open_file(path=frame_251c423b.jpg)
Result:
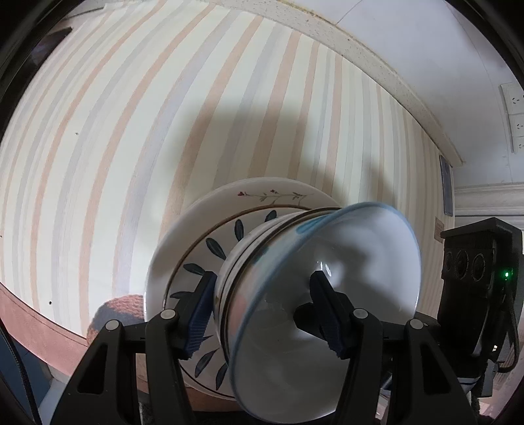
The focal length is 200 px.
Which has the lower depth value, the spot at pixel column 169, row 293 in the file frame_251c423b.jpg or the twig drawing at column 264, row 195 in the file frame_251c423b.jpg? the spot at pixel column 169, row 293 in the file frame_251c423b.jpg
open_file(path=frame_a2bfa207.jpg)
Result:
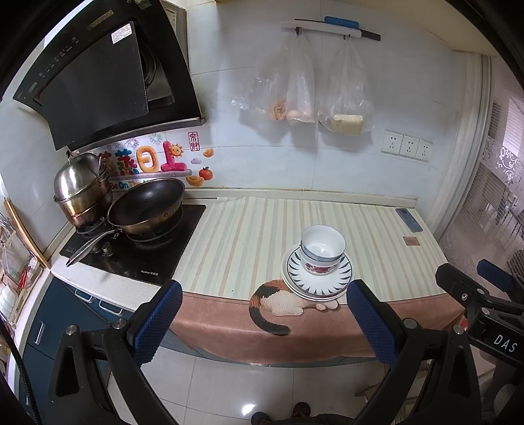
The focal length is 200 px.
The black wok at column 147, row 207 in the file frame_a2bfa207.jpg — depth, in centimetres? 69.8 cm
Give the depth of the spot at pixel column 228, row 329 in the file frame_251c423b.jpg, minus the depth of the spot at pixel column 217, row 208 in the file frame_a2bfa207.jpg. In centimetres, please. -71.8 cm
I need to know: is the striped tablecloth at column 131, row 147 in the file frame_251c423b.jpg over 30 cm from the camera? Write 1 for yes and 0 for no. 0
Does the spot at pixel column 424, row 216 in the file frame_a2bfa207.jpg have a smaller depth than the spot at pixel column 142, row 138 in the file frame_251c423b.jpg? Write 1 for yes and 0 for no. 0
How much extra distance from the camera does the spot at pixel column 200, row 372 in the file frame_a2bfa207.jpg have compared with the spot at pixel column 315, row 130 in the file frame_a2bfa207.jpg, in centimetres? 24.8 cm
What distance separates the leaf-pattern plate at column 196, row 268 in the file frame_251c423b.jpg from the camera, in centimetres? 12.6 cm
